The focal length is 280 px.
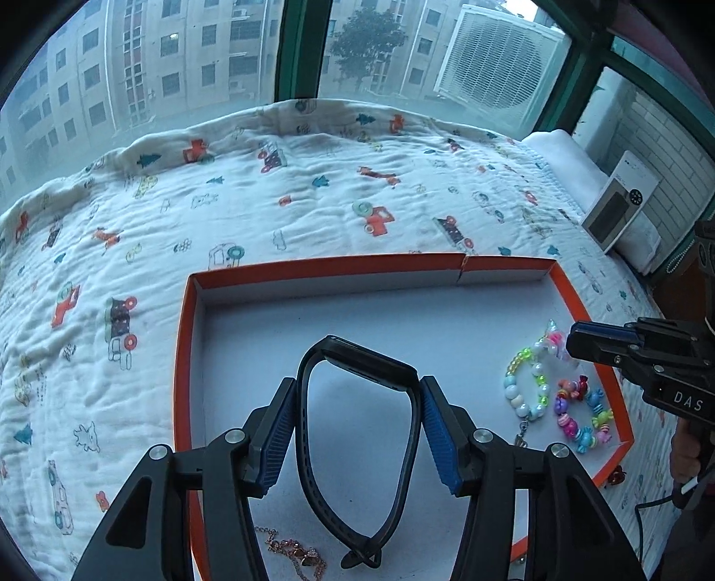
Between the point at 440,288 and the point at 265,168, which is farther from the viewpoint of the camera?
the point at 265,168

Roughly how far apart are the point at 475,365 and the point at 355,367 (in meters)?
0.099

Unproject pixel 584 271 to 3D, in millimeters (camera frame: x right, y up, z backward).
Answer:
(302, 52, -271)

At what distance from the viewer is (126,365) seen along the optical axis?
127 millimetres

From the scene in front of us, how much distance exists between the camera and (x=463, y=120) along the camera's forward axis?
1.347ft

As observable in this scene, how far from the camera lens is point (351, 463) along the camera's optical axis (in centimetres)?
12.7

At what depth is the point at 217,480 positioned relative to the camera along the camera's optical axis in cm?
5.6

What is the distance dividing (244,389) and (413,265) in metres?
0.131

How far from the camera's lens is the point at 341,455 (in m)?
0.129

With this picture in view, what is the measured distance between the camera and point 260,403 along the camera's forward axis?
13.6 centimetres

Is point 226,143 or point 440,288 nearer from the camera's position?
point 440,288

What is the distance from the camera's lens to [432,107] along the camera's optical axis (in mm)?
369

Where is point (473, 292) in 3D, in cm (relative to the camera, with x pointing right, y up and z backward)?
(9.2, 1.5, -20.5)

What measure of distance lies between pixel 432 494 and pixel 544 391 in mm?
113

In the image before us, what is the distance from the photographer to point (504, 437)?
14.5 centimetres

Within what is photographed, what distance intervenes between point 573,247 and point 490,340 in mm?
264

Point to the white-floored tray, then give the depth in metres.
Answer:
[312, 267], 0.161 metres

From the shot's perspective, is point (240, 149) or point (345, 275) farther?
point (240, 149)
